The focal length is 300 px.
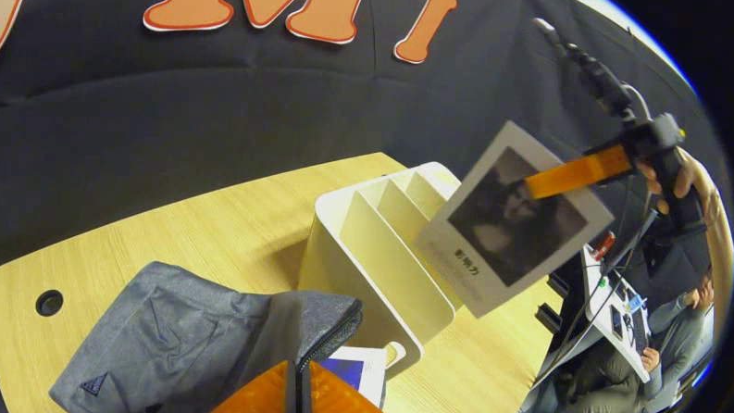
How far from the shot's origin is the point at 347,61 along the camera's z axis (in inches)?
22.12

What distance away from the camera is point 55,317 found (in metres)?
0.220

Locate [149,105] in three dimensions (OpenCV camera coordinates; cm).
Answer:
(-29.4, -18.4, 32.1)

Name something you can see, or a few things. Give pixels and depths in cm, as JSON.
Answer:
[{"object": "grey fabric schoolbag", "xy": [163, 354], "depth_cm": 26.6}, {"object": "grey-bordered dark photo cover", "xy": [515, 219], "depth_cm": 32.0}]

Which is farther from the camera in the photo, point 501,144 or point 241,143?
point 241,143

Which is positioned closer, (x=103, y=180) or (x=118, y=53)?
(x=118, y=53)

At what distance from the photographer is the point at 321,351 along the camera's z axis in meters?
0.145

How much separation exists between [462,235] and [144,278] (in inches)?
18.11

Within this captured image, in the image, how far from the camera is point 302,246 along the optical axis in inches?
21.18

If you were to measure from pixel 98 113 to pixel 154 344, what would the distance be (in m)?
0.375

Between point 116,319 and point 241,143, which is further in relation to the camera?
point 241,143

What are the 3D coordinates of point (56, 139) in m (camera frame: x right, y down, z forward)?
(-0.399, -0.134, 0.225)

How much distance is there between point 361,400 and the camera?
0.095 metres

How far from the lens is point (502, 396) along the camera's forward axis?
399mm

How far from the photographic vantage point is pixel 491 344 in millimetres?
498

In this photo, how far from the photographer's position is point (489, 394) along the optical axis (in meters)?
0.398

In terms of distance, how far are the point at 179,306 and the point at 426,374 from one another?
0.405 meters

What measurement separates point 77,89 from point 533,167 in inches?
21.53
